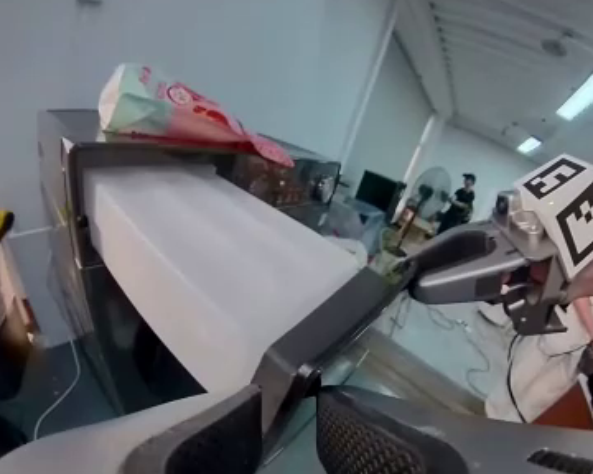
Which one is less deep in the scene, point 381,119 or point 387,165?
Point 381,119.

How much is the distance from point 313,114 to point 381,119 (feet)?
5.3 feet.

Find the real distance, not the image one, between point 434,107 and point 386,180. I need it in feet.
10.2 feet.

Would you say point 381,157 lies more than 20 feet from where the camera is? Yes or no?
No.

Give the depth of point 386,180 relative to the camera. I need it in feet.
8.8 feet.

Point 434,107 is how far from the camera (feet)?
14.4 feet.

